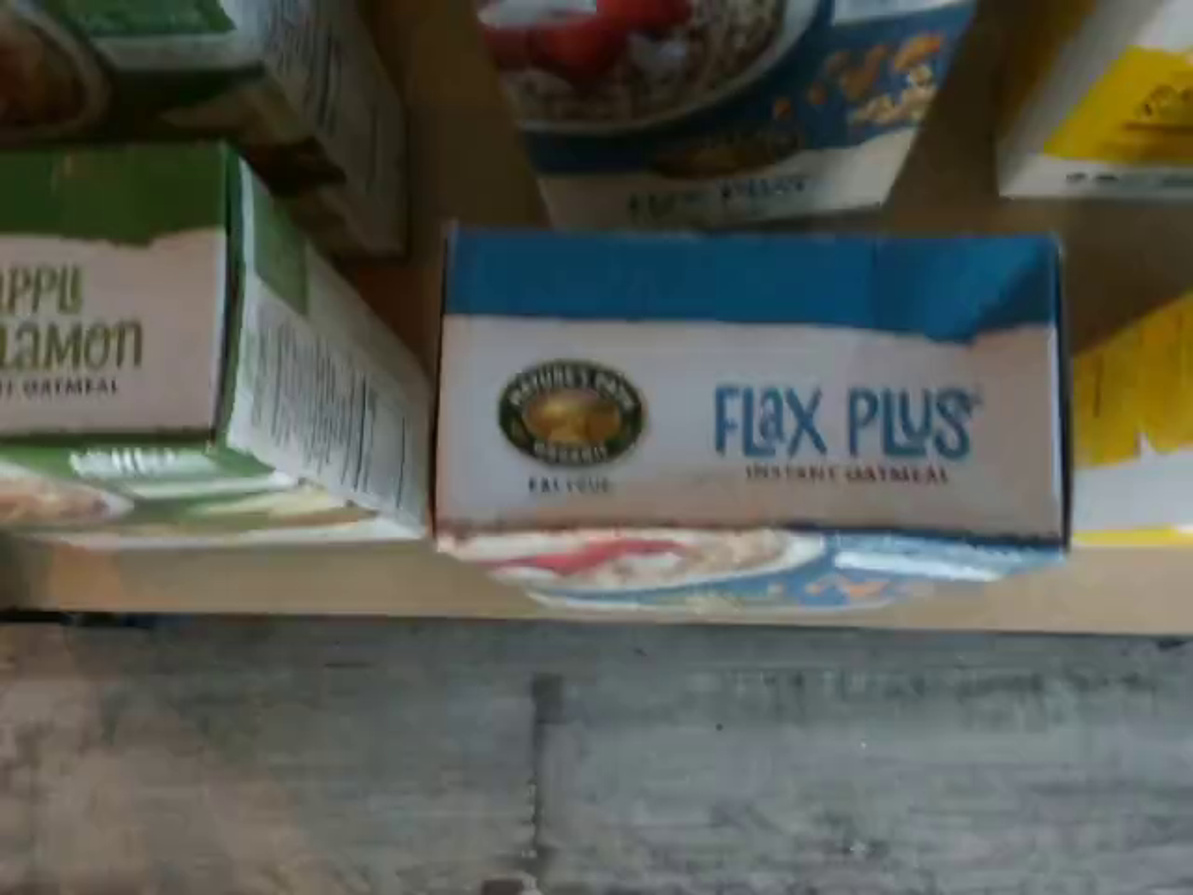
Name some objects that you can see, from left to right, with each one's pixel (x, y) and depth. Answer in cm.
1. green oatmeal box: [179, 366]; 22.9 cm
2. green oatmeal box: [302, 90]; 32.4 cm
3. blue oatmeal box: [627, 420]; 22.7 cm
4. blue oatmeal box: [655, 114]; 32.4 cm
5. yellow and white box: [1098, 94]; 34.4 cm
6. yellow and white box: [1132, 390]; 30.9 cm

